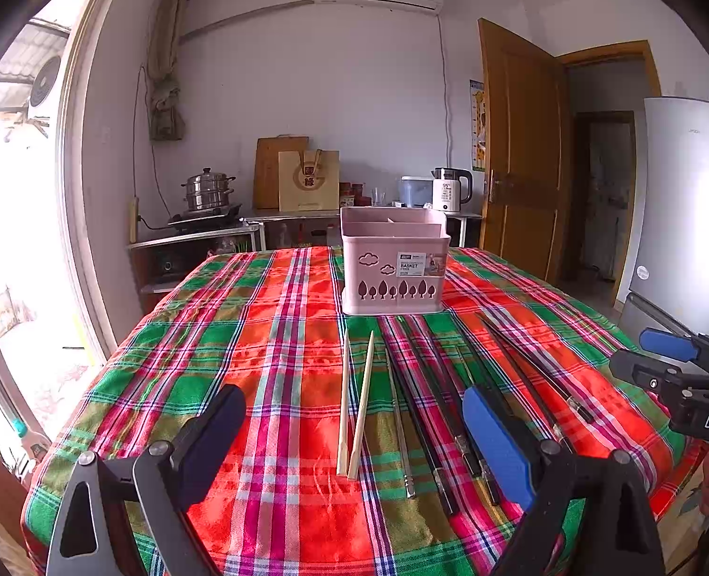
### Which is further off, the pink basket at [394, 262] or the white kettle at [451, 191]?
The white kettle.

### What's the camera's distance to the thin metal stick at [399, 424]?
0.21 m.

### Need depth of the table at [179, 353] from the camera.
0.30 m.

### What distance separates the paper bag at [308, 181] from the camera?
1.40 m.

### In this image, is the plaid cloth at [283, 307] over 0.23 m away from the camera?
Yes.

